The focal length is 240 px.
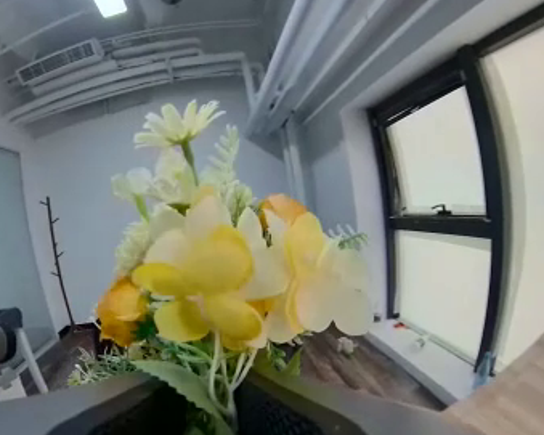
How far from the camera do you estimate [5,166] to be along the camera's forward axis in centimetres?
159.8

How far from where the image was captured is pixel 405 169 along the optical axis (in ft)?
5.864

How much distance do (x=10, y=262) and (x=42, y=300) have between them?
0.635m

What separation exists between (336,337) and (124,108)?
10.734 ft

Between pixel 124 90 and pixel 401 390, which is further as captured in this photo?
pixel 124 90

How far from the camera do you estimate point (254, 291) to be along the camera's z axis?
0.254ft

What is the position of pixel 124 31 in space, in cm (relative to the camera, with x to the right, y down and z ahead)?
(-141.7, -204.8, 194.1)

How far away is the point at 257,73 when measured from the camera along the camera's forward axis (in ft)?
8.122

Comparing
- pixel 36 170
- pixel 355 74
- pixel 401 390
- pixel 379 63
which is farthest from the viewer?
pixel 36 170

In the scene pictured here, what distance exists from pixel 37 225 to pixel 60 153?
0.926m

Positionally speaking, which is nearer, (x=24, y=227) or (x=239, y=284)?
(x=239, y=284)

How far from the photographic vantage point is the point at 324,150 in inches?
87.52

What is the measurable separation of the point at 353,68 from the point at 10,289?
3.501 metres

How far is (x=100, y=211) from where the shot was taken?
228.2 centimetres

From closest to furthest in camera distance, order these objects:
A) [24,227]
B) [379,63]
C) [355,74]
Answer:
[379,63], [355,74], [24,227]

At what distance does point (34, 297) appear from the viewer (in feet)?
5.658

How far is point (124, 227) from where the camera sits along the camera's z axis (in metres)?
2.352

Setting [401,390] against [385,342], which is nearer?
[401,390]

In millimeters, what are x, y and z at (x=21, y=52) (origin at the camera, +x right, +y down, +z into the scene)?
(-2450, -1900, 1442)

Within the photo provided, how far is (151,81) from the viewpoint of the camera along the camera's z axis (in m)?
2.200

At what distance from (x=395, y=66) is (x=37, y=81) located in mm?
3006

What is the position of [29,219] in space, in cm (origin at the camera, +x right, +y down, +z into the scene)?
(-274.1, -6.3, 191.3)

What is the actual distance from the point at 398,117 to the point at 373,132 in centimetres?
25.8
